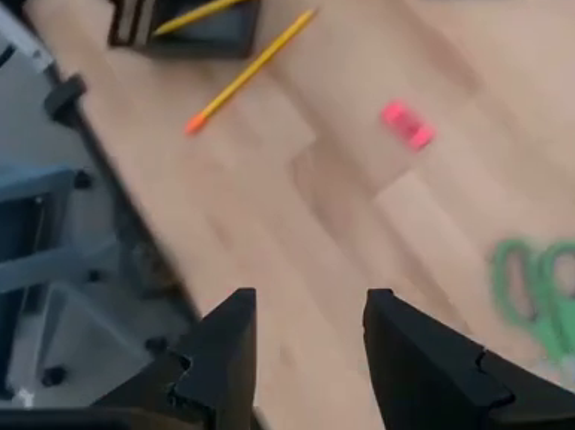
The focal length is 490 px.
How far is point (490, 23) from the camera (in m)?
0.422
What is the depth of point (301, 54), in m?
0.481
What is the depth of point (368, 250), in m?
0.432
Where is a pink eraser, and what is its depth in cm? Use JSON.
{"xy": [407, 124], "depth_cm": 43.1}
